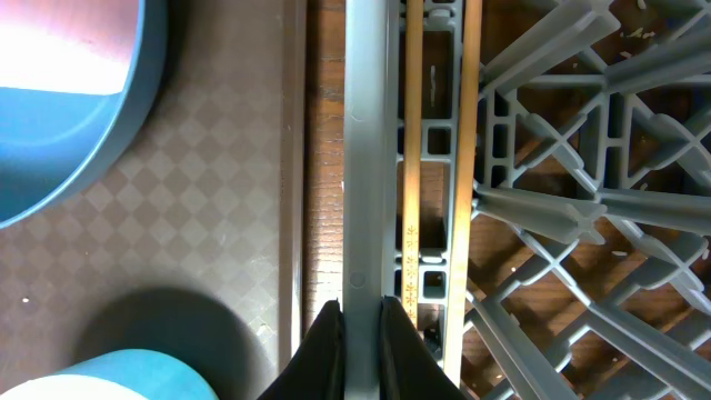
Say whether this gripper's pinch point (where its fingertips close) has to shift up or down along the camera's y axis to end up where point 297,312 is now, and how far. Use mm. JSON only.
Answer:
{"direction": "down", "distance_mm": 27}

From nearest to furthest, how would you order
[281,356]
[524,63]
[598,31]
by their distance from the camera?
[281,356]
[598,31]
[524,63]

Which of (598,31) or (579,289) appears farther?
(579,289)

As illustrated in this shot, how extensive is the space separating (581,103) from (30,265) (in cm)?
31.0

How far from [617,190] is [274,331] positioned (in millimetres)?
184

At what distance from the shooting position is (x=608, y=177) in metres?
0.170

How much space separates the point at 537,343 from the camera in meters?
0.191

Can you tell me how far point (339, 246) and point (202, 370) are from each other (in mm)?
107

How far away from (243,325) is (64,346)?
109 mm

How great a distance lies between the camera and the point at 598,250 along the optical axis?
7.33 inches

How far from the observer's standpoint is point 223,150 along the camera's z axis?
0.193m

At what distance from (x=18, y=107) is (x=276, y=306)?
17.8cm

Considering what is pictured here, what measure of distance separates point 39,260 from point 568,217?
26.5cm

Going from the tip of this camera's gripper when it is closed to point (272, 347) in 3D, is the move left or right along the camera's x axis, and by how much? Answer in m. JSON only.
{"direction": "left", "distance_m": 0.044}

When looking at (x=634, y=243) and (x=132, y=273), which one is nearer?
(x=634, y=243)

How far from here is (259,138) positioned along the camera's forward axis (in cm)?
19.1

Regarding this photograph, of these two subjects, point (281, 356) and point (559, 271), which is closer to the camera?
point (281, 356)

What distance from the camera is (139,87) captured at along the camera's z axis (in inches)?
6.03

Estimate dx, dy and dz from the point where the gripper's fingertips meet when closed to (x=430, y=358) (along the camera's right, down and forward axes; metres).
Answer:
(0.015, -0.005, -0.027)

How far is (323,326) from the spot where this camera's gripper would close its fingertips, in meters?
0.018

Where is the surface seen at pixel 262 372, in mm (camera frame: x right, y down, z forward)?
(-15, 30, 62)

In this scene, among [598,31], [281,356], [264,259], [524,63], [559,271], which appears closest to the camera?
[281,356]

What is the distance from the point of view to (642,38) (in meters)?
0.171

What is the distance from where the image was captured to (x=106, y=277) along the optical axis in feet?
0.668

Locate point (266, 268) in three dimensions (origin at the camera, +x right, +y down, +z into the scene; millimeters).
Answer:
(-47, 38, 197)

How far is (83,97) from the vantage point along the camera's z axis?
0.191 m

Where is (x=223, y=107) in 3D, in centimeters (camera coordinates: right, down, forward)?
(-6.8, -4.8, 19.1)
